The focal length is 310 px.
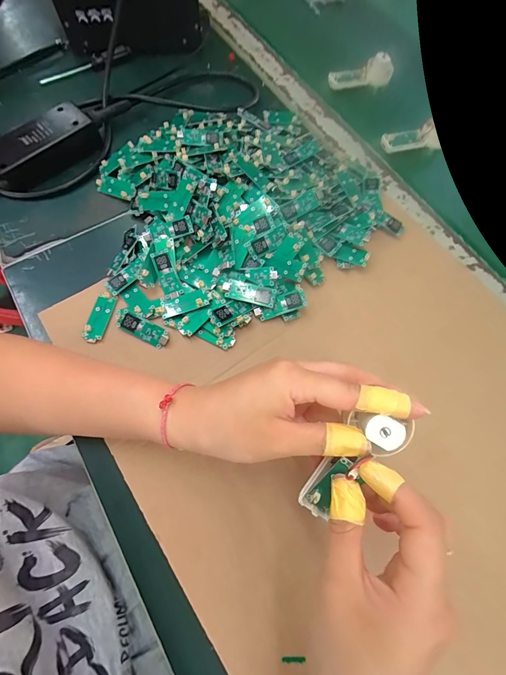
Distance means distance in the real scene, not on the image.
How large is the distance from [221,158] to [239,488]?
0.34 m

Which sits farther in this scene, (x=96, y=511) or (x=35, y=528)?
(x=96, y=511)

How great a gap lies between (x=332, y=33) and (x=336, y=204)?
4.653ft

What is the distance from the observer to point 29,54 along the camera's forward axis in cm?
42.4

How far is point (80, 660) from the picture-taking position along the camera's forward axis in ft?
0.73

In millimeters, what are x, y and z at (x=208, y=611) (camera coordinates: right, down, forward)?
(-32, 198, 227)

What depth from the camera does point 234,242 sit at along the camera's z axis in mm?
315

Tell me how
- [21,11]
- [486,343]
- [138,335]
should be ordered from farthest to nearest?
[21,11] > [486,343] > [138,335]

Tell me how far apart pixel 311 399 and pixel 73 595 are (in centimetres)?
23.8

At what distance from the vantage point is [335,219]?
328mm

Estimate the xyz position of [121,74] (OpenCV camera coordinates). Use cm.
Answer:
(-17.8, -35.5, 42.3)

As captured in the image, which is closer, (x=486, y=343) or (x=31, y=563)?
(x=31, y=563)

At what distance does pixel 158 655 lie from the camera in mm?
276

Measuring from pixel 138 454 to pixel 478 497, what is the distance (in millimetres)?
312

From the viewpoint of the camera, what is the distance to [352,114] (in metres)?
0.48

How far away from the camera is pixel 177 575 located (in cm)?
23.2

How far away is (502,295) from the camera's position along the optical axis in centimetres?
33.4

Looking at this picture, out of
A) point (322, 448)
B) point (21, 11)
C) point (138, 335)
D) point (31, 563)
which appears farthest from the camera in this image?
point (21, 11)

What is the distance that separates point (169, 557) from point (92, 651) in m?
0.09

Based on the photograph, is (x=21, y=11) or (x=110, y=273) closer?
(x=110, y=273)

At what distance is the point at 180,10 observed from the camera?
40.6cm

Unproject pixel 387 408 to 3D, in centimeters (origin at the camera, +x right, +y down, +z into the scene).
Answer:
(7.4, 3.9, 17.2)

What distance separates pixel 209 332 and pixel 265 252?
0.10 m
